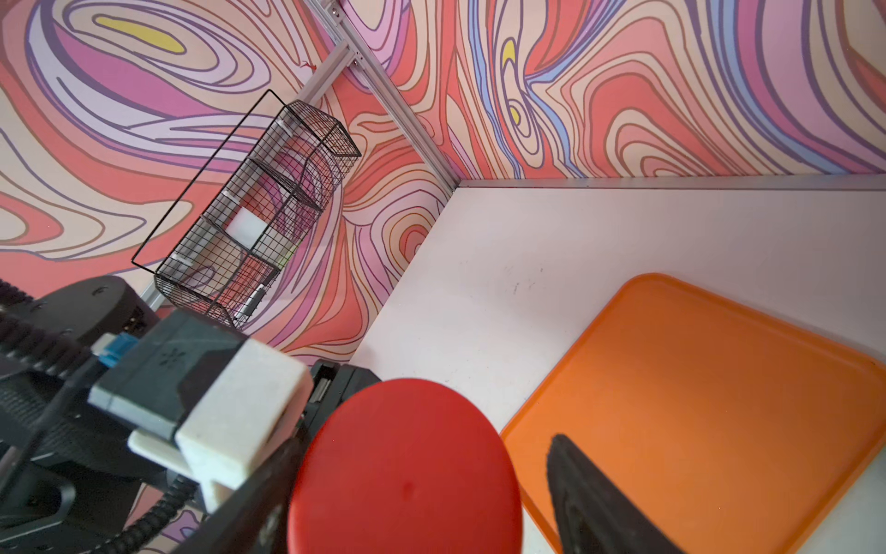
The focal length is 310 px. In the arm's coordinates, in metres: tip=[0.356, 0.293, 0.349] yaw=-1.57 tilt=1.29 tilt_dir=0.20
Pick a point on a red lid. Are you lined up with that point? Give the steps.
Red lid: pixel (407, 481)
Spot straight below the gripper: (430, 453)
Gap right in the image ≈ 0.003 m
Gap up in the image ≈ -0.010 m
Image right, in the arm's axes = (cos(yaw), sin(yaw)) = (cos(-1.57), sin(-1.57)) = (0.001, -1.000)
Image up, in the arm's axes = (-sin(yaw), cos(yaw)) = (1.000, 0.001)
Move = gap right * image right + gap up * image up = 0.003 * (0.001, -1.000) + (-0.010) * (1.000, 0.001) = (-0.010, -0.003) m
Goal = tip + move = (0.356, 0.293) + (-0.010, -0.003) = (0.346, 0.290) m
Distance to move = sqrt((-0.010)^2 + (-0.003)^2) = 0.010 m
Lined up (within 0.02 m)? 0.010 < 0.02, so yes
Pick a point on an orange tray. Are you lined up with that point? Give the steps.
Orange tray: pixel (724, 412)
Spot straight below the gripper: (430, 453)
Gap right in the image ≈ 0.122 m
Gap up in the image ≈ 0.093 m
Image right, in the arm's axes = (cos(yaw), sin(yaw)) = (cos(-1.57), sin(-1.57)) = (0.001, -1.000)
Image up, in the arm's axes = (-sin(yaw), cos(yaw)) = (1.000, 0.001)
Move = gap right * image right + gap up * image up = 0.122 * (0.001, -1.000) + 0.093 * (1.000, 0.001) = (0.093, -0.122) m
Goal = tip + move = (0.356, 0.293) + (0.093, -0.122) = (0.449, 0.171) m
Distance to move = sqrt(0.093^2 + (-0.122)^2) = 0.153 m
Lined up (within 0.02 m)? 0.153 >= 0.02, so no
